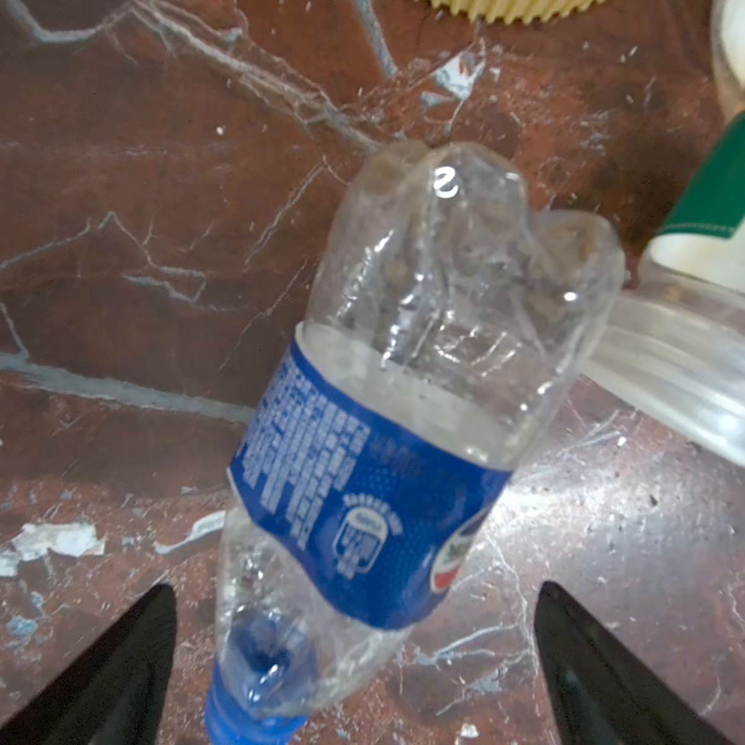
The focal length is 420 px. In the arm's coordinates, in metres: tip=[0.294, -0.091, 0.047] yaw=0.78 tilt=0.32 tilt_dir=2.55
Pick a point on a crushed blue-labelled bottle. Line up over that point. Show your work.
Crushed blue-labelled bottle: pixel (371, 547)
Going straight down, the gripper lands at: (359, 519)
Offset right in the picture ≈ 0.005 m
Offset up in the picture ≈ 0.021 m, ignoring height (the point only appears below the landing spot because of the viewpoint)
Picture right, in the arm's axes = (cos(yaw), sin(yaw)) = (cos(0.78), sin(0.78)) = (0.711, 0.703)
Picture up, in the arm's axes = (-sin(yaw), cos(yaw)) = (-0.703, 0.711)
Move = offset right × picture right + offset up × picture up = 0.005 × (0.711, 0.703) + 0.021 × (-0.703, 0.711) = (-0.011, 0.018) m
New position = tip + move = (0.294, -0.091) + (-0.011, 0.018) = (0.283, -0.073) m
Length of the move = √((-0.011)² + 0.018²) = 0.021 m
Lined up already (within 0.02 m)? 0.021 ≥ 0.02, so no
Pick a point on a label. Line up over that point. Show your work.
Label: pixel (371, 503)
Going straight down, the gripper lands at: (359, 519)
Offset right in the picture ≈ 0.005 m
Offset up in the picture ≈ 0.029 m
Picture right, in the arm's axes = (cos(yaw), sin(yaw)) = (cos(0.78), sin(0.78)) = (0.711, 0.703)
Picture up, in the arm's axes = (-sin(yaw), cos(yaw)) = (-0.703, 0.711)
Move = offset right × picture right + offset up × picture up = 0.005 × (0.711, 0.703) + 0.029 × (-0.703, 0.711) = (-0.017, 0.024) m
New position = tip + move = (0.294, -0.091) + (-0.017, 0.024) = (0.277, -0.067) m
Length of the move = √((-0.017)² + 0.024²) = 0.029 m
Lined up already (within 0.02 m)? 0.029 ≥ 0.02, so no
